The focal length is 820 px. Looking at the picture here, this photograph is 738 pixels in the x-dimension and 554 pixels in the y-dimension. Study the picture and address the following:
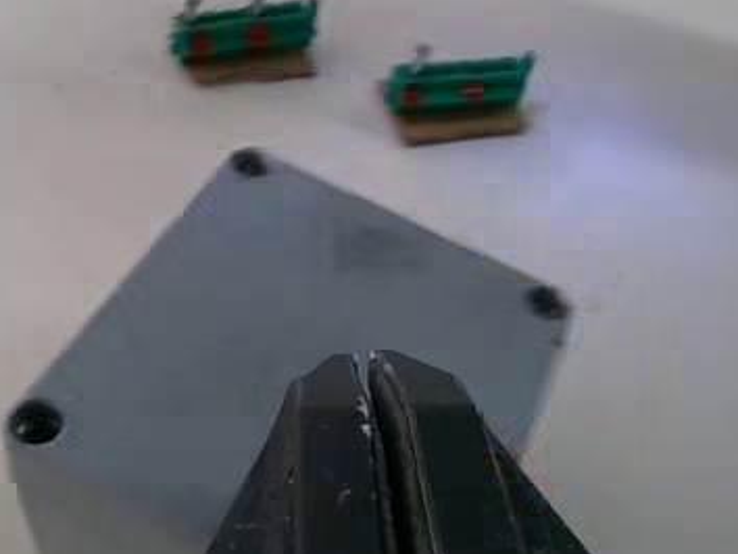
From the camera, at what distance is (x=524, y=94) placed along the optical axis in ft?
0.960

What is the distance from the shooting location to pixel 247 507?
68 millimetres

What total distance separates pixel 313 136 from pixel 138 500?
160mm

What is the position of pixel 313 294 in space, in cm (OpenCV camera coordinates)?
(-1.0, 0.3, 14.7)

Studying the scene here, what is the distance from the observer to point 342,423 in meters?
0.073

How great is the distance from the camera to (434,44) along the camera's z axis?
0.980ft

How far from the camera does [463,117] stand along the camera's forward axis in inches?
10.72

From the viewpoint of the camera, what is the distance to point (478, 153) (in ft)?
0.881

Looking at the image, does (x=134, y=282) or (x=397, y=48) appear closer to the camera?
(x=134, y=282)

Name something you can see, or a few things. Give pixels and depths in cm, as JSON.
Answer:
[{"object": "lid", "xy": [307, 317], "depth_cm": 14.4}]

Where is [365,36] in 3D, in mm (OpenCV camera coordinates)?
(-2, -84, 293)

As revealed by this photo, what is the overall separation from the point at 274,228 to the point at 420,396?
8.2 cm

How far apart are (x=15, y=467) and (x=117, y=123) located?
5.54 inches

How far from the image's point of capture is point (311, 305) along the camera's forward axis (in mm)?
146

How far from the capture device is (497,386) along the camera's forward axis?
0.460 feet

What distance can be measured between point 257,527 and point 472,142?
22.0 centimetres

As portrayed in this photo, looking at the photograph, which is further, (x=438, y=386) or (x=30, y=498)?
(x=30, y=498)
